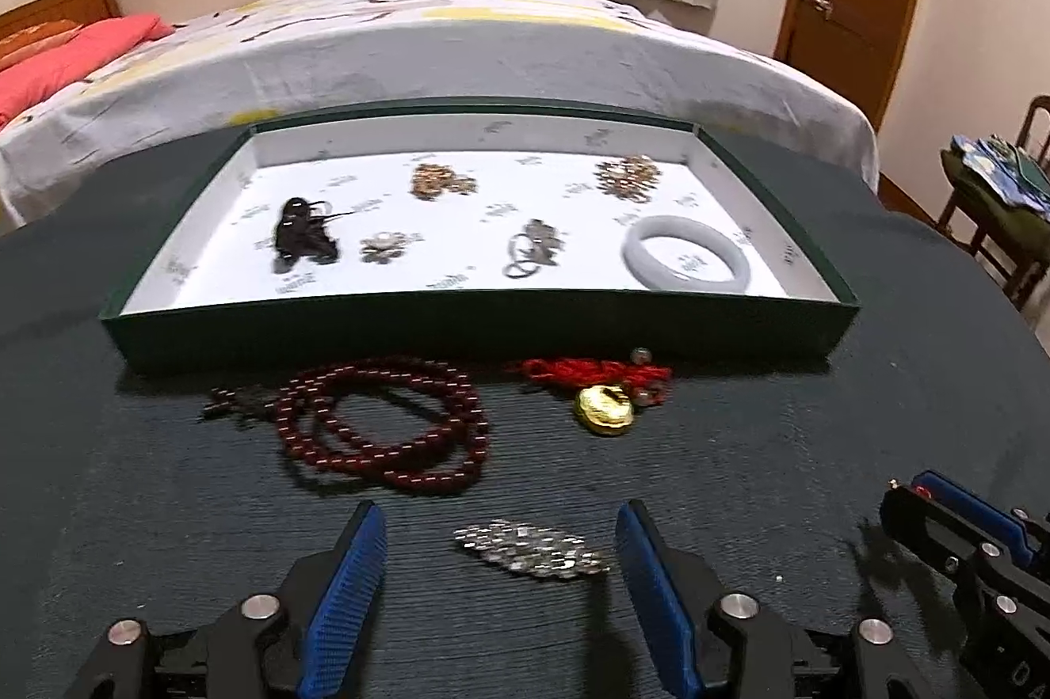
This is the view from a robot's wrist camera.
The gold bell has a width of 2.2cm.
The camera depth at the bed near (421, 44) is 42.9cm.
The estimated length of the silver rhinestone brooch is 4.6cm.
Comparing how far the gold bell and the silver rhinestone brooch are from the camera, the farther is the gold bell.
